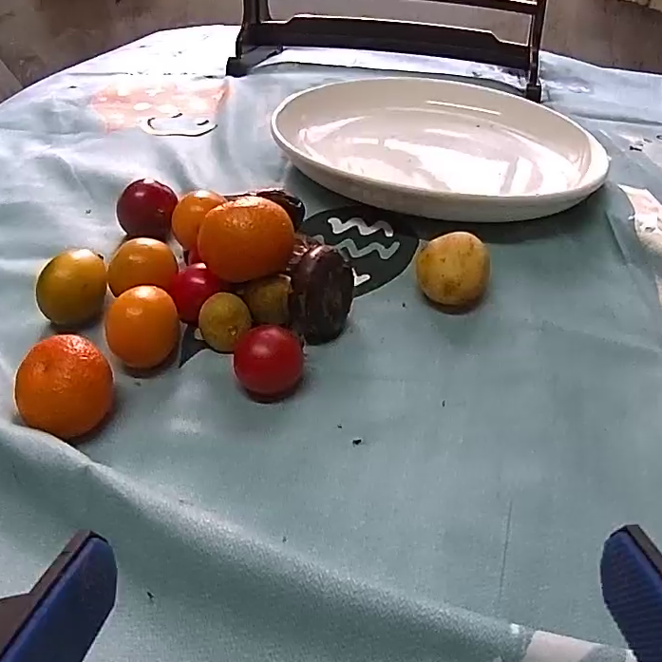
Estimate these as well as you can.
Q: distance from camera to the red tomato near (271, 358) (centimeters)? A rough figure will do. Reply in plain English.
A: Depth: 24 centimeters.
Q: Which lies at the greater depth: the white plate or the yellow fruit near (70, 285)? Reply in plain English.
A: That would be the white plate.
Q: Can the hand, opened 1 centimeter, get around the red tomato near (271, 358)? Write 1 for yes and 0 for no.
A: 0
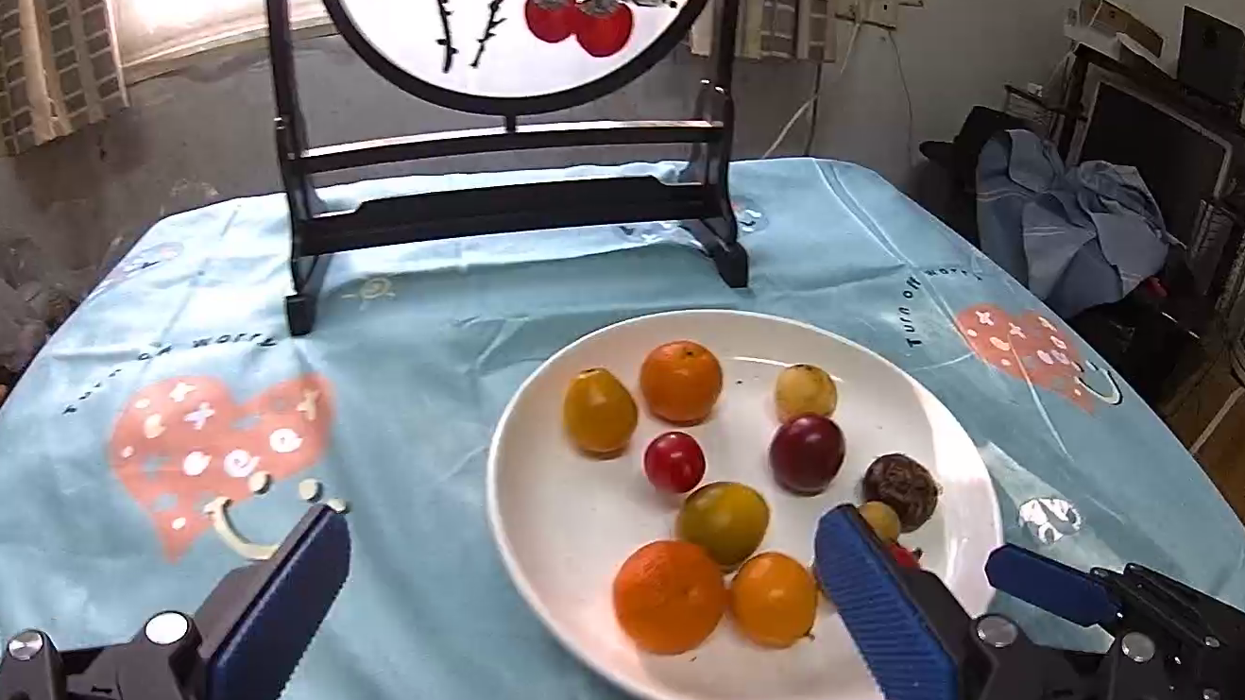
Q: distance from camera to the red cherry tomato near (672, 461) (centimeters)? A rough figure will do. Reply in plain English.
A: Depth: 26 centimeters.
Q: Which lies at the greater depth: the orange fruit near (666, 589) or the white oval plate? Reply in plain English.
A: That would be the white oval plate.
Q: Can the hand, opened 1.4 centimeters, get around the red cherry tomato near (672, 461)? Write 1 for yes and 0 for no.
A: 0
